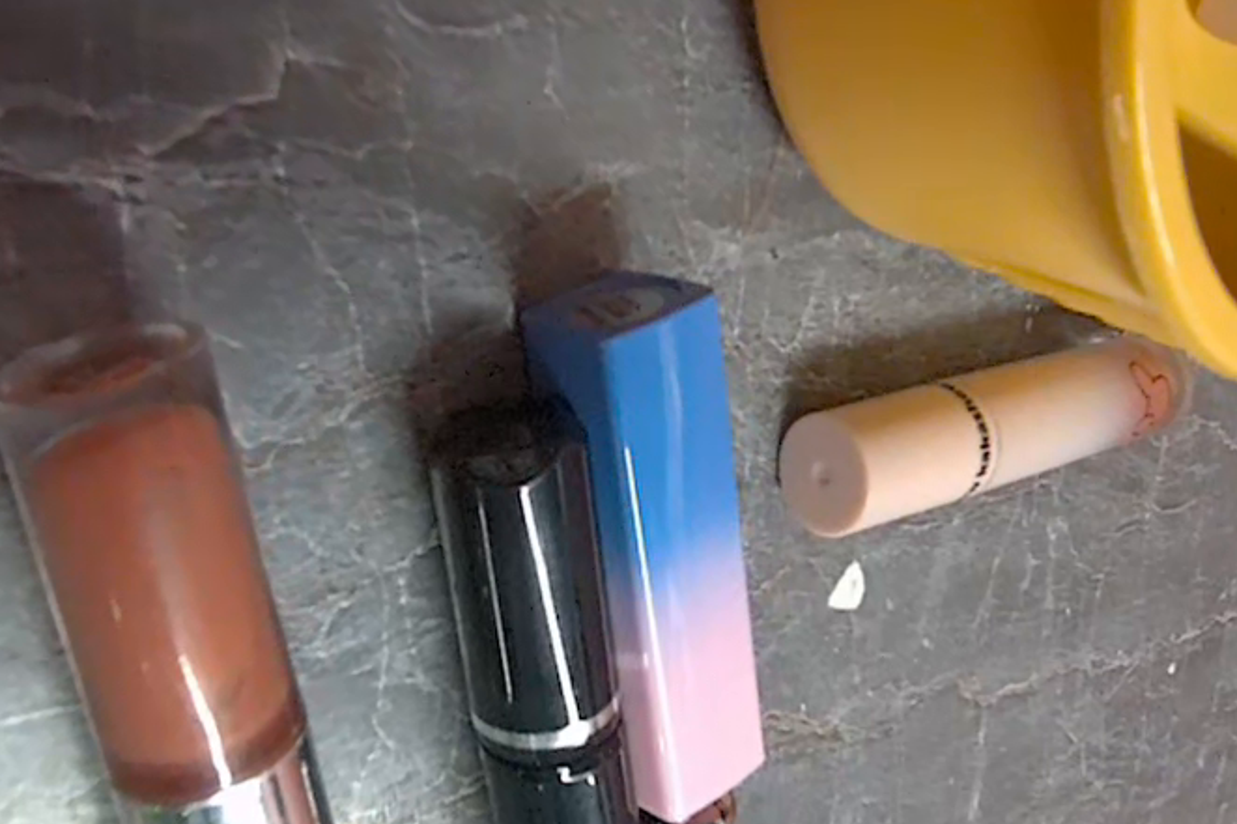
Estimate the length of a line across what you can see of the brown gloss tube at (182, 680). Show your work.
Real span: about 2.2 cm
Opposite edges: (82, 709), (289, 650)
Apparent span = sqrt((289 - 82)^2 + (709 - 650)^2) = 215 px
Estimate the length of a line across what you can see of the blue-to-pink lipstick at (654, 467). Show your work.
Real span: about 7.2 cm
Opposite edges: (610, 273), (728, 792)
Apparent span = sqrt((728 - 610)^2 + (792 - 273)^2) = 532 px
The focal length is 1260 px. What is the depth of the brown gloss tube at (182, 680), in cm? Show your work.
Depth = focal length * real span / apparent span = 1260 * 2.2 / 215 = 12.9 cm
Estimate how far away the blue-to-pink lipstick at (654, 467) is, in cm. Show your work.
Depth = focal length * real span / apparent span = 1260 * 7.2 / 532 = 17.1 cm
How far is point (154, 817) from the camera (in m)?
0.134
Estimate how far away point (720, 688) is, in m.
0.177
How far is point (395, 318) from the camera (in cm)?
15.7
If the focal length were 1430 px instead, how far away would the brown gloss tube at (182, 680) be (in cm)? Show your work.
Depth = focal length * real span / apparent span = 1430 * 2.2 / 215 = 14.6 cm
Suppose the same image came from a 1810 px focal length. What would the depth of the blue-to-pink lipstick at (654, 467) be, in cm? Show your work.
Depth = focal length * real span / apparent span = 1810 * 7.2 / 532 = 24.5 cm
